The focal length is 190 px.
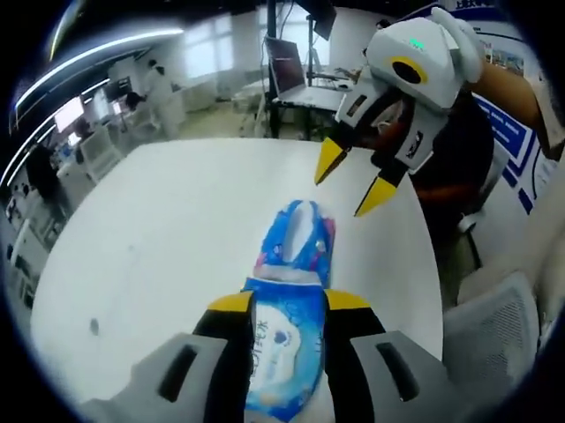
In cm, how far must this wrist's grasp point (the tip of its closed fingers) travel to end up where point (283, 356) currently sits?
11.3

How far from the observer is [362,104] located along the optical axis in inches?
5.57

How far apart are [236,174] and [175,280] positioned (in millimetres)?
286

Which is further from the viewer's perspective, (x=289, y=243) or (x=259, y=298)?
(x=289, y=243)

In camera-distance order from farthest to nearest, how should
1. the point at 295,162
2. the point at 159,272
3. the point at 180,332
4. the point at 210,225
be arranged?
the point at 295,162
the point at 210,225
the point at 159,272
the point at 180,332

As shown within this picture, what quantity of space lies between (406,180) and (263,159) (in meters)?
0.390

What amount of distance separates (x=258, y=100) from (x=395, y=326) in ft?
7.549

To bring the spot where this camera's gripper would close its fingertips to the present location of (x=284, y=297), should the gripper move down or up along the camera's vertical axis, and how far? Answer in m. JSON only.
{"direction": "down", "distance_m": 0.056}

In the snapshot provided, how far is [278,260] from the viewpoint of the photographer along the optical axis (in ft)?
0.745

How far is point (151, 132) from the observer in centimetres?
214.9

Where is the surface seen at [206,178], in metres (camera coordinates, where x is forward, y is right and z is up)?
(0.443, -0.214, 0.081)

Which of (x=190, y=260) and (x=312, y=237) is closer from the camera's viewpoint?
(x=312, y=237)

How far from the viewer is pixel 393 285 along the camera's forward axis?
23.9cm

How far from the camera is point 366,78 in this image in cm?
13.0

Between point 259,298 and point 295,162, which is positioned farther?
point 295,162

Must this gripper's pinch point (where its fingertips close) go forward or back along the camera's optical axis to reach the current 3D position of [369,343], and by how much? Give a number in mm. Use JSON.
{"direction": "back", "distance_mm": 67}

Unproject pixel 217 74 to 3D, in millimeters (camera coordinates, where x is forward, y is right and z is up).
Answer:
(3327, -1701, 3222)

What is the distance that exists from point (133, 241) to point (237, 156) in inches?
14.33

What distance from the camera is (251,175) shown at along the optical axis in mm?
439

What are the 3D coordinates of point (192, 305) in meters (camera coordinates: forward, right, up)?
(0.225, -0.145, -0.142)

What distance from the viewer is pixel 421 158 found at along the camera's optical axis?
0.417 feet

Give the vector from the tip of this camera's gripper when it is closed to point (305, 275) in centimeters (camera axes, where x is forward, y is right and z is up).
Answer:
(10.1, 2.4, -3.2)

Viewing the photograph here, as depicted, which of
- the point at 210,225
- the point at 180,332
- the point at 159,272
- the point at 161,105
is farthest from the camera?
the point at 161,105

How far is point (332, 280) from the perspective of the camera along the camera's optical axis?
10.06 inches

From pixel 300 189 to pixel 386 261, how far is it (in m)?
0.227

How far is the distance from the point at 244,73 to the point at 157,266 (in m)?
4.505

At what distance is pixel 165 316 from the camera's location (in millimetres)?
205
